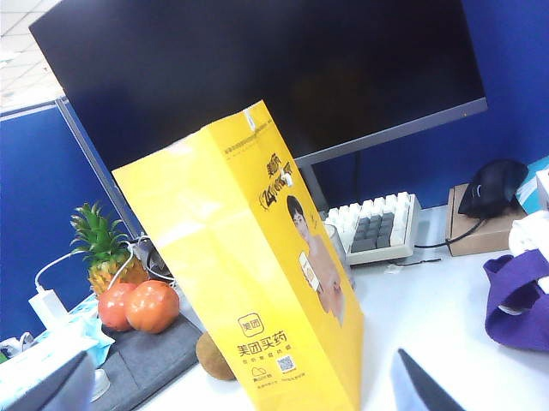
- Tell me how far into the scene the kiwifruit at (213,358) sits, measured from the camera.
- 45.0 centimetres
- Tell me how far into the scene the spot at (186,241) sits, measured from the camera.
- 31.9 centimetres
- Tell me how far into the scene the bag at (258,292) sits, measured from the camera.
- 31.8 centimetres
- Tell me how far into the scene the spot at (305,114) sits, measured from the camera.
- 54.5 centimetres
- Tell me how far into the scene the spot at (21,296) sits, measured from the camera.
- 78.9 centimetres
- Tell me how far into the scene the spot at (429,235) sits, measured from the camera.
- 58.7 centimetres
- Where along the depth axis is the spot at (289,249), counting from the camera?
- 33.2 centimetres
